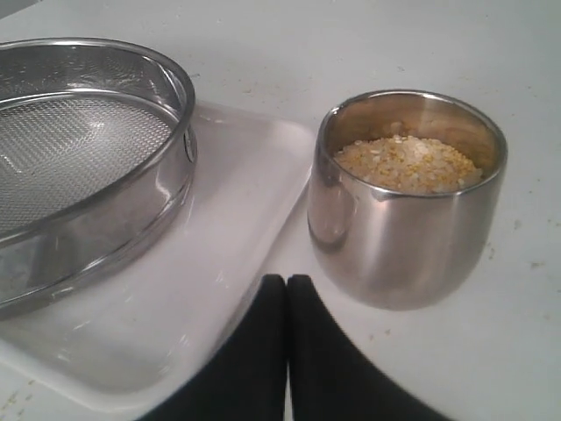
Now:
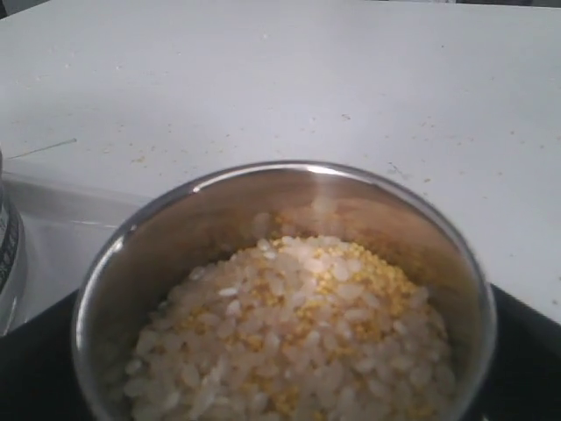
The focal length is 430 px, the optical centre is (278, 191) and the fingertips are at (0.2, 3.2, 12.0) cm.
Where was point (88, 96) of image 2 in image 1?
[201, 43]
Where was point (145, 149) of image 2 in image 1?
[250, 84]
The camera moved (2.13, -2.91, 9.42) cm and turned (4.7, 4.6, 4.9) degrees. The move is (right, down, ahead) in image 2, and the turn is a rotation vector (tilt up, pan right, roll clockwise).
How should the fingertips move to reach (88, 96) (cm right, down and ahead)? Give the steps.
Match in image 1: (201, 43)
Lens distortion: small
Corrected for the turn = (201, 43) rotated by (-4.7, -4.6, -4.9) degrees = (156, 88)
Parallax in x = 156 - 88 = 68 px
Pixels from centre = 156 - 278 = -122 px
Depth = (focal length · move right - pixels from centre · move ahead) / parallax = (430 · 2.13 - (-122) · 9.42) / 68 = (915.9 - (-1149.24)) / 68 = 2065.14 / 68 = 30.4 cm
Right of the camera ≈ -13.3 cm
Down from the camera ≈ -6.6 cm
Offset = (right, down, depth) - fingertips = (-13.3, -6.6, 30.4) - (0.2, 3.2, 12.0) = (-13.5, -9.8, 18.4) cm
Between the fingers? no
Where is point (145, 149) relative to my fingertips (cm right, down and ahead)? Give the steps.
Match in image 1: (250, 84)
Lens distortion: small
Corrected for the turn = (250, 84) rotated by (-4.7, -4.6, -4.9) degrees = (208, 124)
Parallax in x = 208 - 145 = 63 px
Pixels from centre = 208 - 278 = -70 px
Depth = (focal length · move right - pixels from centre · move ahead) / parallax = (430 · 2.13 - (-70) · 9.42) / 63 = (915.9 - (-659.4)) / 63 = 1575.3 / 63 = 25.0 cm
Right of the camera = (x - centre x) · depth / focal length = (145 - 278) · 25.0 / 430 = -7.7 cm
Down from the camera = (y - centre y) · depth / focal length = (149 - 191) · 25.0 / 430 = -2.4 cm
Offset = (right, down, depth) - fingertips = (-7.7, -2.4, 25.0) - (0.2, 3.2, 12.0) = (-7.9, -5.6, 13.0) cm
Between the fingers? no
